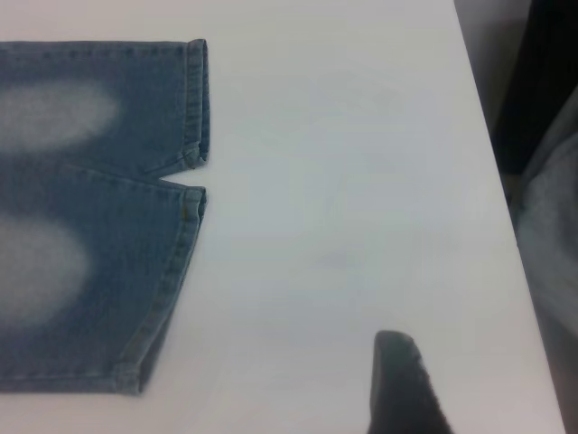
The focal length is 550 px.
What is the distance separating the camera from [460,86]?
557 mm

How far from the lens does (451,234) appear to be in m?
0.464

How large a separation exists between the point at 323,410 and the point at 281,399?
3.2 cm

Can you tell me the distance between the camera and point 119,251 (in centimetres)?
47.4

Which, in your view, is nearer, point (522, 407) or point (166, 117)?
point (522, 407)

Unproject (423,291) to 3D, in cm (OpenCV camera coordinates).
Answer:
(11.1, 5.6, 43.8)

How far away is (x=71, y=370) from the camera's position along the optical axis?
41.8cm

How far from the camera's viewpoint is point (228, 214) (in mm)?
489

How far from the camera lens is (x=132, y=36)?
62.3 centimetres

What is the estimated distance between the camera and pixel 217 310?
17.35 inches

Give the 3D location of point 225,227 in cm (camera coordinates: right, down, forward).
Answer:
(-5.2, 0.5, 48.2)

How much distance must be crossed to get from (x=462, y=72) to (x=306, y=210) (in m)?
0.231

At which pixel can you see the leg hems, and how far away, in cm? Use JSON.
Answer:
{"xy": [185, 218], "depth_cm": 48.7}

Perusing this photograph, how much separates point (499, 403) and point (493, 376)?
0.019 meters

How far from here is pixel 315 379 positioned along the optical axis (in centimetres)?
40.7

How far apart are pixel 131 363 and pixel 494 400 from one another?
266 millimetres
